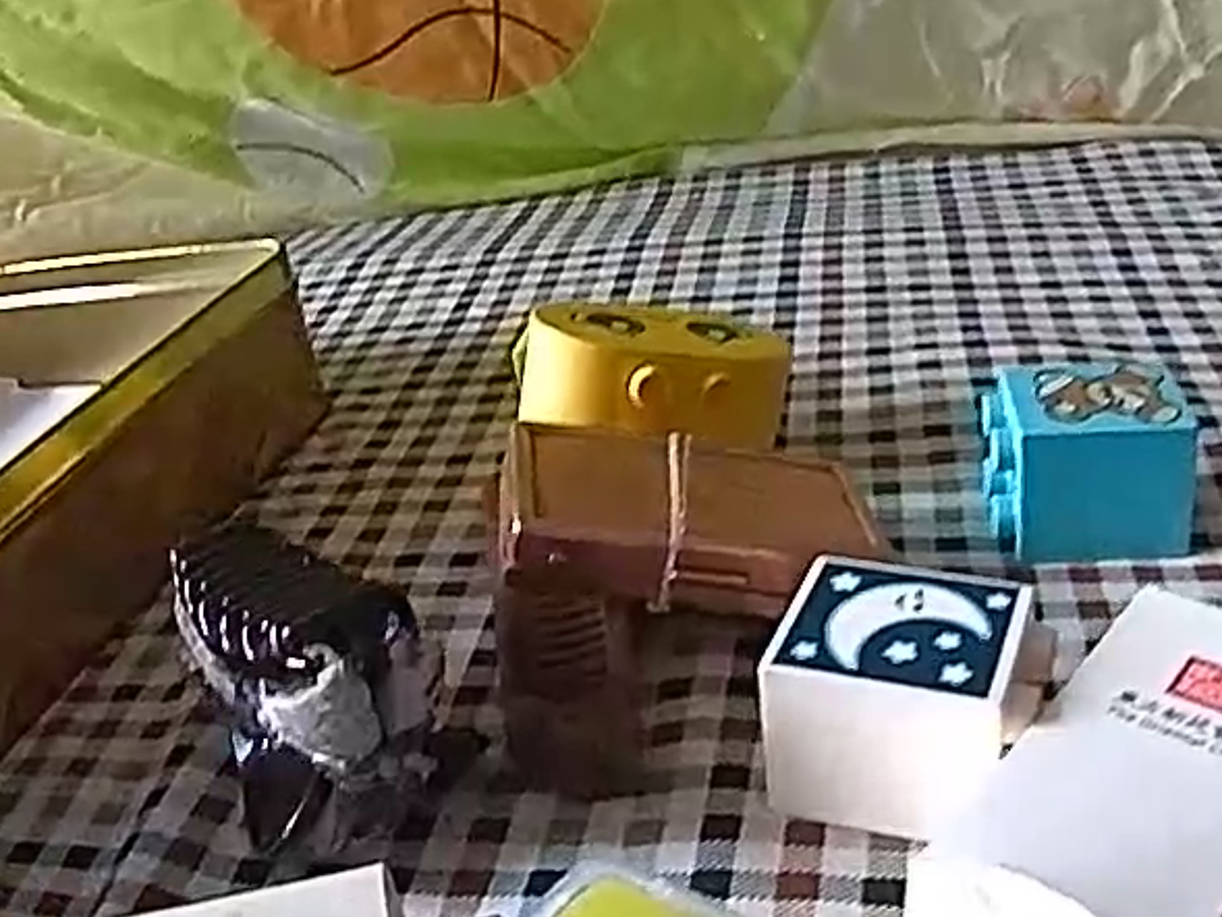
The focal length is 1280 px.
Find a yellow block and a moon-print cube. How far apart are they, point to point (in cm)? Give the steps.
Yellow block: pixel (654, 374), depth ≈ 26.8 cm
Moon-print cube: pixel (893, 687), depth ≈ 18.3 cm
Gap across the image ≈ 6.7 cm
Depth gap = 26.8 - 18.3 = 8.5 cm
Straight-line distance = √(gap across the image² + depth gap²) = √(6.7² + 8.5²) = 10.8 cm
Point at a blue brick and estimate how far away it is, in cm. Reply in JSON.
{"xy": [1090, 455], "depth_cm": 23.5}
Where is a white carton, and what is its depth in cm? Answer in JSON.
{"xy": [1150, 810], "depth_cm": 15.8}
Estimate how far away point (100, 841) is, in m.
0.230
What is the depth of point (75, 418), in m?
0.274
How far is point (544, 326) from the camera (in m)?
0.274
